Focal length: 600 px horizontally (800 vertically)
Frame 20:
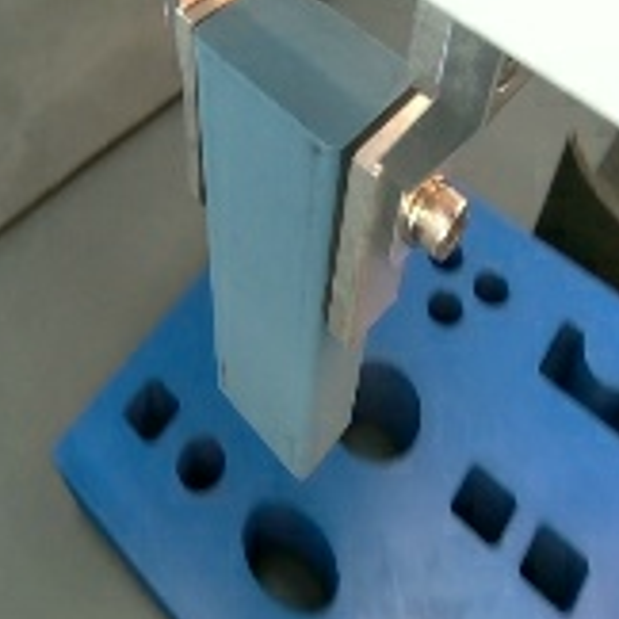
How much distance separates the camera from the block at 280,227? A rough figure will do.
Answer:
0.14 m.
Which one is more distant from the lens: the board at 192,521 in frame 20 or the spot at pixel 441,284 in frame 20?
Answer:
The spot at pixel 441,284 in frame 20.
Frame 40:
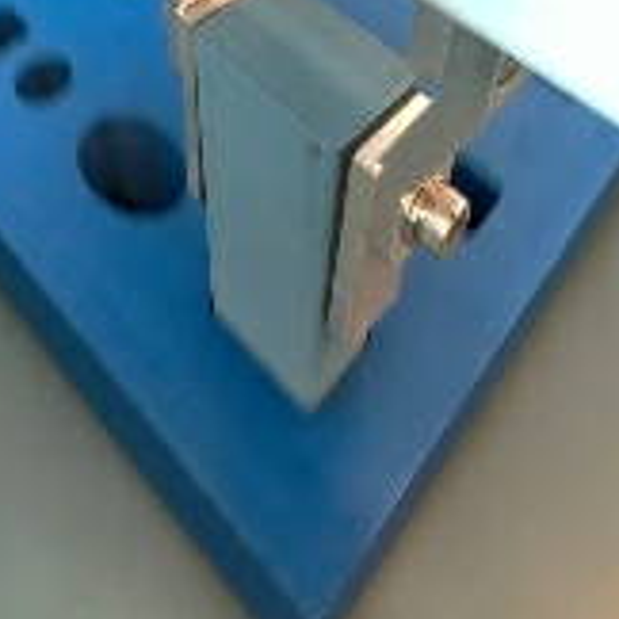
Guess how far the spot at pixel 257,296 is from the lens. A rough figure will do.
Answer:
0.15 m.
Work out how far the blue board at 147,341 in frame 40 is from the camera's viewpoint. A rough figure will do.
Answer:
0.17 m.
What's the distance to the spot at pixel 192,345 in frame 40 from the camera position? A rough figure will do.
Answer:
0.17 m.
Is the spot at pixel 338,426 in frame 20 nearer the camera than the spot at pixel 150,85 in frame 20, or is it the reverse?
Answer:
The spot at pixel 338,426 in frame 20.
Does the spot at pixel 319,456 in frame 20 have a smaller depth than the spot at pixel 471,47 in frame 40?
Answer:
No.
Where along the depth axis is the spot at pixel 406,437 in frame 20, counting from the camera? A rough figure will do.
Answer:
0.31 m.
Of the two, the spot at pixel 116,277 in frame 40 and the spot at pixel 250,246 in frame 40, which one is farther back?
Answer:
The spot at pixel 116,277 in frame 40.
